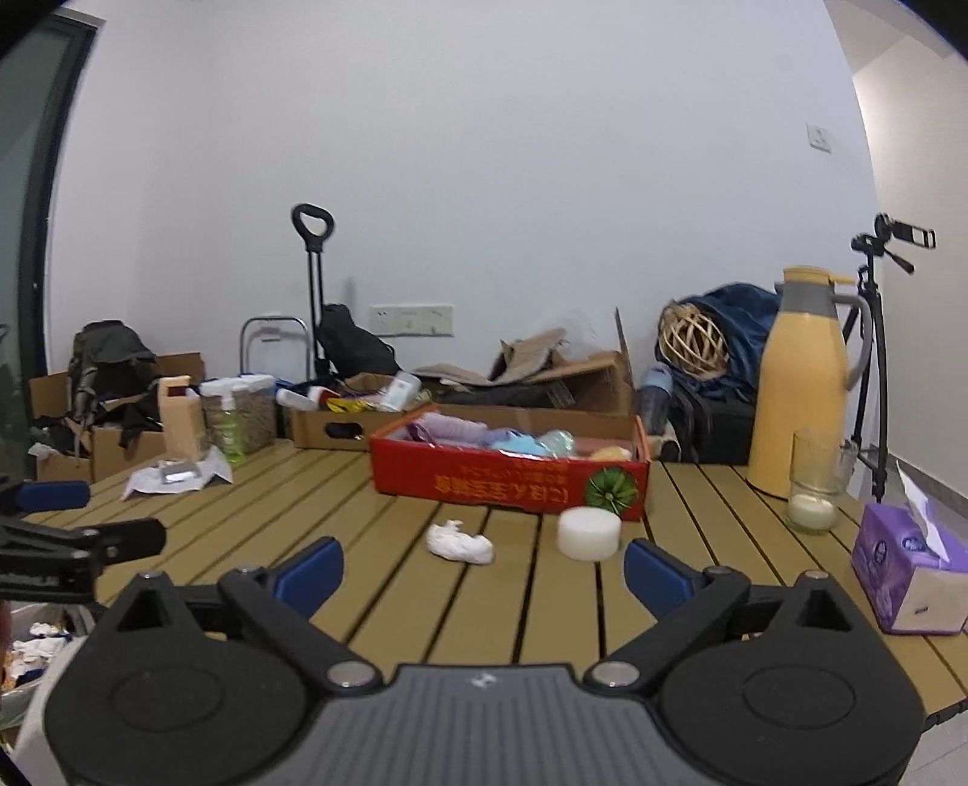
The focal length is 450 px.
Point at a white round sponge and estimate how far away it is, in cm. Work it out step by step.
Position in the image: (588, 532)
Edge pixels: (557, 532), (620, 536)
Apparent span = sqrt((620 - 557)^2 + (536 - 532)^2) = 63 px
Real span ≈ 5.9 cm
Distance from the camera = focal length * real span / apparent span = 450 * 5.9 / 63 = 42.1 cm
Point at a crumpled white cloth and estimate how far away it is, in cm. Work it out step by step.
Position in the image: (458, 543)
Edge pixels: (424, 536), (493, 547)
Apparent span = sqrt((493 - 424)^2 + (547 - 536)^2) = 70 px
Real span ≈ 6.5 cm
Distance from the camera = focal length * real span / apparent span = 450 * 6.5 / 70 = 41.8 cm
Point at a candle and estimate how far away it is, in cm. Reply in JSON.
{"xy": [814, 484], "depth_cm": 39.9}
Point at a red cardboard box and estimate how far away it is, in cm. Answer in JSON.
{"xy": [509, 478], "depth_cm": 48.9}
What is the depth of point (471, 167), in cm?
111.0
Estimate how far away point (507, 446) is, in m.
0.572
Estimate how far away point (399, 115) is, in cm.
109.3
